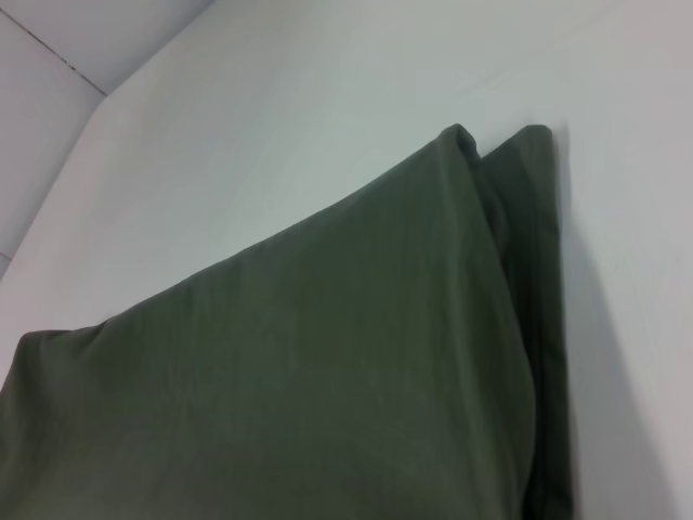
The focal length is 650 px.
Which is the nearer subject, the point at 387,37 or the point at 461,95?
the point at 461,95

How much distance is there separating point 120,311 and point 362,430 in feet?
1.185

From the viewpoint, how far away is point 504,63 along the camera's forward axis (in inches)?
15.56

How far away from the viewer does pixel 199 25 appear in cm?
102.0

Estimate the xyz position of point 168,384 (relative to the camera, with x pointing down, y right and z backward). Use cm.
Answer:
(8.2, -12.4, -44.3)

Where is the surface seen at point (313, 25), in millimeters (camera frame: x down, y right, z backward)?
(-239, -40, -666)

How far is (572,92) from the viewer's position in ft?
1.111

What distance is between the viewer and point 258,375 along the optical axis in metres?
0.380

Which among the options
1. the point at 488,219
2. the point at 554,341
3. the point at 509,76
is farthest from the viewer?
the point at 509,76

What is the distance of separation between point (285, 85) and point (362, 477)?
43.4 centimetres

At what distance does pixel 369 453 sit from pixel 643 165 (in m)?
0.171

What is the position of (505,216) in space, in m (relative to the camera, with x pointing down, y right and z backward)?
(-0.022, 0.072, -0.310)

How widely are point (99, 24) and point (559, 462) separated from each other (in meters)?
1.106

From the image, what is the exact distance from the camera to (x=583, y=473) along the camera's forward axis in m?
0.228

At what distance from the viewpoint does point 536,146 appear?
1.073ft

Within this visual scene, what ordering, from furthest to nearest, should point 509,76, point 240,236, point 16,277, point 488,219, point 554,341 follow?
point 16,277 → point 240,236 → point 509,76 → point 488,219 → point 554,341

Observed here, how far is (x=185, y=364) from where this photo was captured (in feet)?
1.452

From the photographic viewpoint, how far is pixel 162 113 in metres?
0.874

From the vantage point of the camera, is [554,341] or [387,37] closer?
[554,341]

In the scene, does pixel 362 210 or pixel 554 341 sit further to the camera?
pixel 362 210

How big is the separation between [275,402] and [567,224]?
17.7cm

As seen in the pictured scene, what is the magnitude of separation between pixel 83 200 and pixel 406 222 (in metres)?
0.675

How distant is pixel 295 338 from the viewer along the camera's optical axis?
1.230 ft
